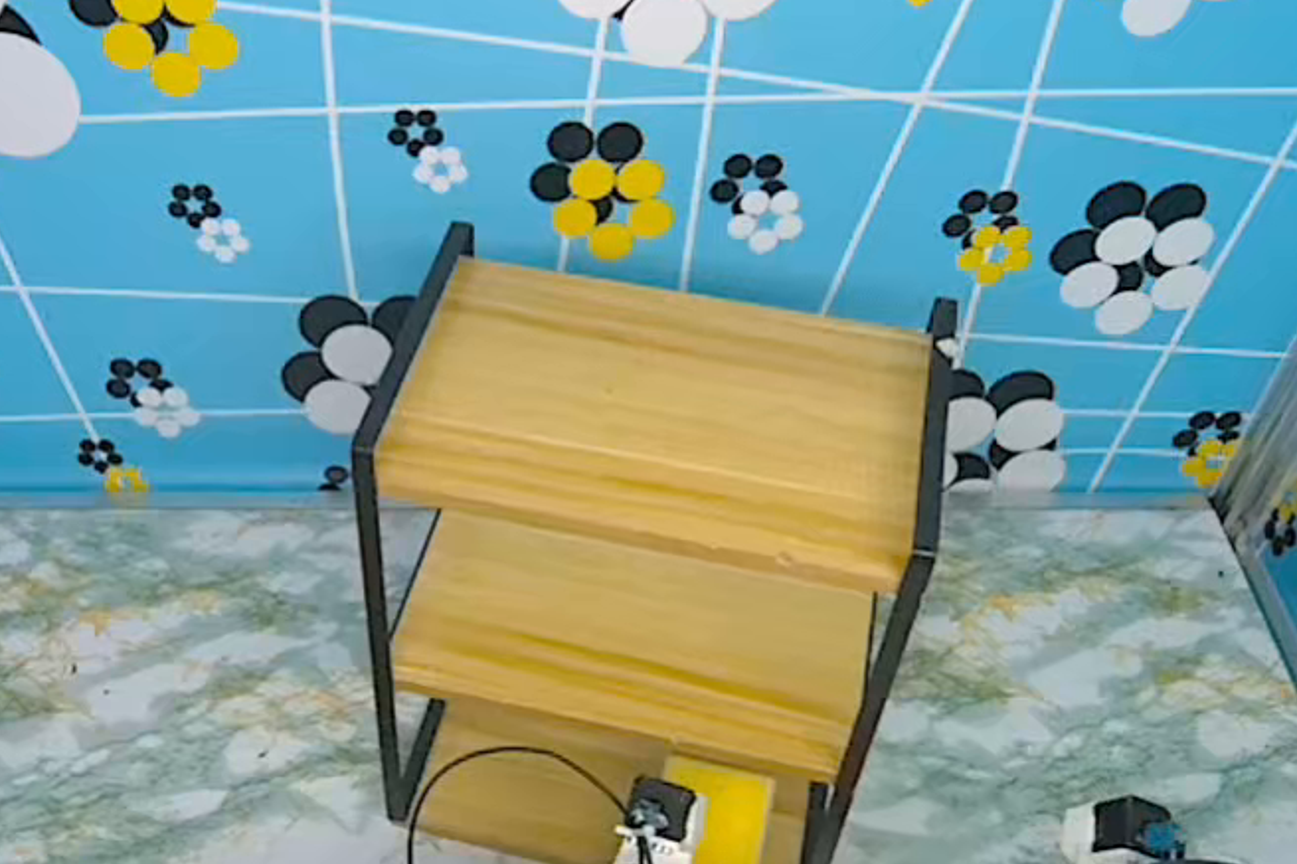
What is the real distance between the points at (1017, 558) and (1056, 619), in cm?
6.7
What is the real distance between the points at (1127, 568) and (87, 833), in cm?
84.2
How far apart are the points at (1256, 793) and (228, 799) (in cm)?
73.8
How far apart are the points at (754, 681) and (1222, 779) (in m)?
0.416
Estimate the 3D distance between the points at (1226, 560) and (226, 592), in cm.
81.4
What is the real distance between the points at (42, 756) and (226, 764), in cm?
13.7
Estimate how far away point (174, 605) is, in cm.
116.5
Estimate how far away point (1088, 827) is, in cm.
77.9
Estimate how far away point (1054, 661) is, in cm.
112.5
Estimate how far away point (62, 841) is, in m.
1.024
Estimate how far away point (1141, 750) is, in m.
1.069
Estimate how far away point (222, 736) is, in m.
1.082
